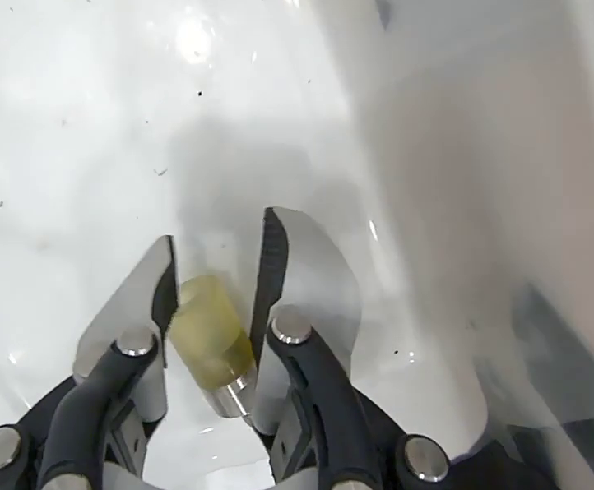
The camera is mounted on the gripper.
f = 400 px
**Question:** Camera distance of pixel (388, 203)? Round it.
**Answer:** 14 centimetres

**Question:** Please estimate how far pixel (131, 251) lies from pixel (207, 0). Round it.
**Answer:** 9 centimetres

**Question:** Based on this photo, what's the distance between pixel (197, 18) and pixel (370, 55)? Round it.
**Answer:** 6 centimetres

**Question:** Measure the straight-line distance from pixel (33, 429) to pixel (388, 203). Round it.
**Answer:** 12 centimetres

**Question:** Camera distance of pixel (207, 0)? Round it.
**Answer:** 12 centimetres

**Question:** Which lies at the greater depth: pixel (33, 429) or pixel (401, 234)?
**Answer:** Pixel (401, 234)

